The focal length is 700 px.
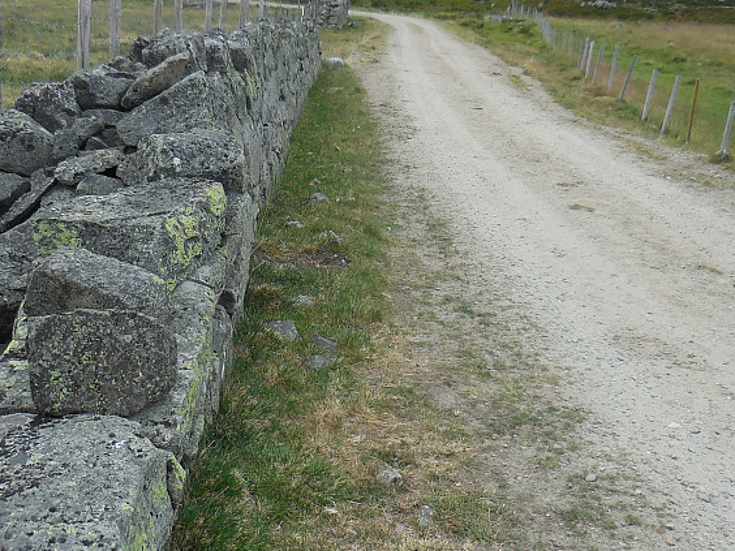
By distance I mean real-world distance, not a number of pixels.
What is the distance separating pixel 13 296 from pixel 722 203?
11.8m

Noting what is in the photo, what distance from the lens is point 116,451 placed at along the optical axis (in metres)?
3.24

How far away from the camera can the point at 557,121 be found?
19.3 meters

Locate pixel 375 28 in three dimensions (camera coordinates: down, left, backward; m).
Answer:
(-16.87, -0.56, -46.57)

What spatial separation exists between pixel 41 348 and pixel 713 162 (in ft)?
49.3

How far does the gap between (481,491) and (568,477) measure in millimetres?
711

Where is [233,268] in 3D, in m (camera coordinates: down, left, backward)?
(-0.07, 1.19, -6.23)

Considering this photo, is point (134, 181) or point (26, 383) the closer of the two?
point (26, 383)

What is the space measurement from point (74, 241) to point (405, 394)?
3.06m

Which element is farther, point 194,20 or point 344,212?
point 194,20

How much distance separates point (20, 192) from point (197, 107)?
70.4 inches

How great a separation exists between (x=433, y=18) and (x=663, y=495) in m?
63.3

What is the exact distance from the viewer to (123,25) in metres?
25.8

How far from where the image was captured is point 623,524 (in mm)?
4911

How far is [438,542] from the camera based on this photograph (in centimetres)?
457

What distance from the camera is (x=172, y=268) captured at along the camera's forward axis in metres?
4.71

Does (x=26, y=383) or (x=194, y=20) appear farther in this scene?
(x=194, y=20)

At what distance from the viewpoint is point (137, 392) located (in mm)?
3704

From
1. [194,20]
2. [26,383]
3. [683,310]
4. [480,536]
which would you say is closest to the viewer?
[26,383]

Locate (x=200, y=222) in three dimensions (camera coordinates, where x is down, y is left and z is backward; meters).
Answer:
(-0.39, 1.20, -5.00)

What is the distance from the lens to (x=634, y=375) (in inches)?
268

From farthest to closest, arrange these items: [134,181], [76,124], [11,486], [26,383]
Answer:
1. [76,124]
2. [134,181]
3. [26,383]
4. [11,486]

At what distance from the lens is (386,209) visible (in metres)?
11.3
